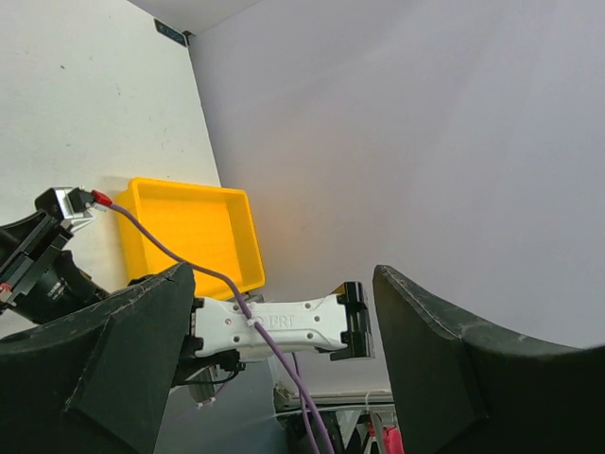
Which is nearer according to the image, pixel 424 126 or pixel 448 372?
pixel 448 372

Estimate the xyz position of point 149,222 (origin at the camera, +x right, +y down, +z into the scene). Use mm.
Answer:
(-283, -15, 721)

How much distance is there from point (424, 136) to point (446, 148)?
0.053m

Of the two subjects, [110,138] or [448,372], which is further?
[110,138]

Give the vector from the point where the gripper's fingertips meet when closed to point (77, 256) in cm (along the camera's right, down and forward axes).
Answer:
(-33.3, 2.4, 42.2)

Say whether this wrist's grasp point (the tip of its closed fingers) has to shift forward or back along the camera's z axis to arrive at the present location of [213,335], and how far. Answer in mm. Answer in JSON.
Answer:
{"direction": "forward", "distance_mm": 269}

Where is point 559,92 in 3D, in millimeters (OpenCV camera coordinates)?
(515, -270, 716)

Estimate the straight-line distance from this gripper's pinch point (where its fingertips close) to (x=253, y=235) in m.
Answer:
0.808

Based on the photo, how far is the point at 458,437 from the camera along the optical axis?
74mm

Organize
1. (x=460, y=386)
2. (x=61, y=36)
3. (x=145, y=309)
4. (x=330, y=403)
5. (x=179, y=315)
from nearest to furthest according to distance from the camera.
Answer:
(x=460, y=386) → (x=145, y=309) → (x=179, y=315) → (x=61, y=36) → (x=330, y=403)

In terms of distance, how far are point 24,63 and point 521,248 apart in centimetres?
95.4

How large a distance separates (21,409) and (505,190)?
0.864m

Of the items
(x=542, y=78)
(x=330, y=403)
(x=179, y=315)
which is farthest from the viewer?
(x=330, y=403)

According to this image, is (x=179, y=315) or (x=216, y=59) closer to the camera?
(x=179, y=315)

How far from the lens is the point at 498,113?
0.758 m

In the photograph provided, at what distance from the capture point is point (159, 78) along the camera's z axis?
0.843 metres

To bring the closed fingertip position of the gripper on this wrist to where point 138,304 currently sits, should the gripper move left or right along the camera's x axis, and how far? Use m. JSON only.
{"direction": "left", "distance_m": 0.037}

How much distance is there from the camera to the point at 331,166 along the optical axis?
0.911 metres

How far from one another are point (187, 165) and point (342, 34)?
18.86 inches

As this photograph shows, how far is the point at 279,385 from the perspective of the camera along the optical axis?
1.003m

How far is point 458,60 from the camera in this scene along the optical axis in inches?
30.60

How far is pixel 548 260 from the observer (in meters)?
0.750

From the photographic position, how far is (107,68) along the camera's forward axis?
710 millimetres

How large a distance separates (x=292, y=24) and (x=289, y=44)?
0.051 m

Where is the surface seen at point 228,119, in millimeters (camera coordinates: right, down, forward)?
(-181, -300, 1002)

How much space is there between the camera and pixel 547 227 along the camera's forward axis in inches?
29.34
